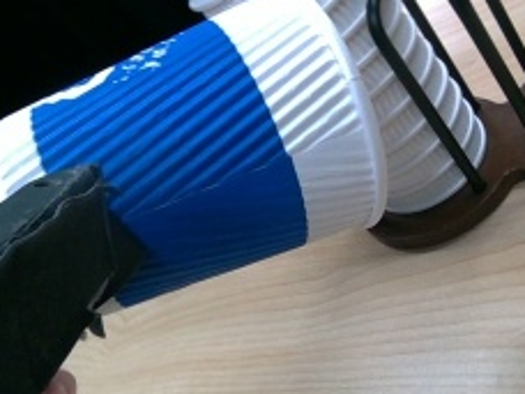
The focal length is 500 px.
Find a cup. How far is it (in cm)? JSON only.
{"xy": [222, 125], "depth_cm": 11.7}
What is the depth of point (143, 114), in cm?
11.7
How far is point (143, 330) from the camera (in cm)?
40.2
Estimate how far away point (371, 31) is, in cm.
21.0
